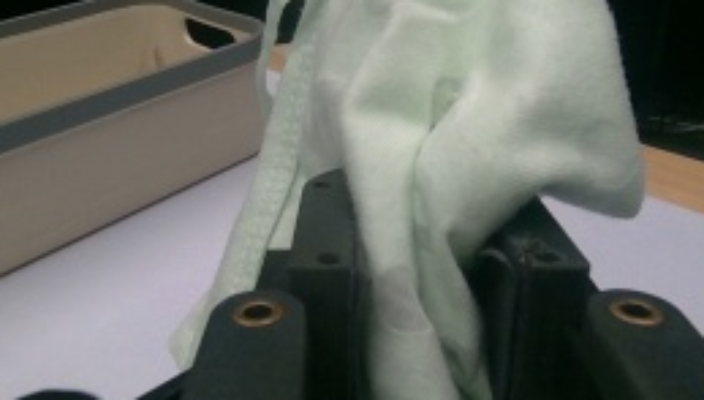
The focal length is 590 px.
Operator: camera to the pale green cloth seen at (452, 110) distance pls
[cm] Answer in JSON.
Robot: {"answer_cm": 8.7}
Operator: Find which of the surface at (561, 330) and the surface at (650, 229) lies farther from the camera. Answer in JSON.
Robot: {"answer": "surface at (650, 229)"}
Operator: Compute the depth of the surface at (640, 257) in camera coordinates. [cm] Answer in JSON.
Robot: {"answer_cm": 31.9}
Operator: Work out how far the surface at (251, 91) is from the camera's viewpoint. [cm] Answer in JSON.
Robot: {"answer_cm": 40.1}
